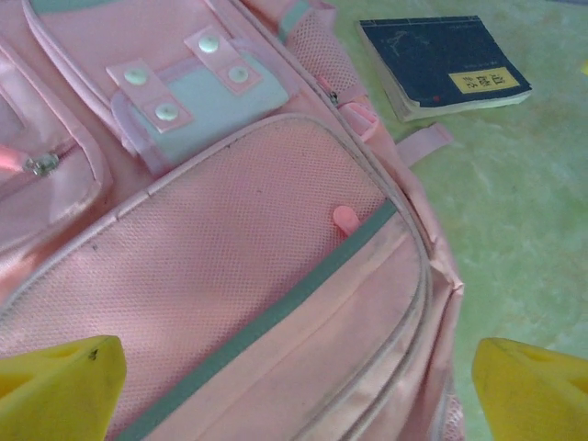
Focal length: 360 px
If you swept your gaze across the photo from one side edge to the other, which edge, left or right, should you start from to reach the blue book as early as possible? Right.
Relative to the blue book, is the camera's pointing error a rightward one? No.
